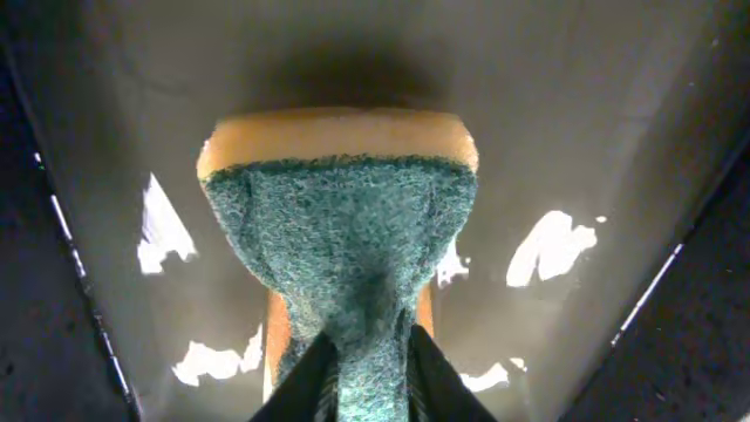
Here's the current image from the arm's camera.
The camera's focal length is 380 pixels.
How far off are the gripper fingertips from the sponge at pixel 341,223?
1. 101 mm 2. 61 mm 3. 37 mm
3
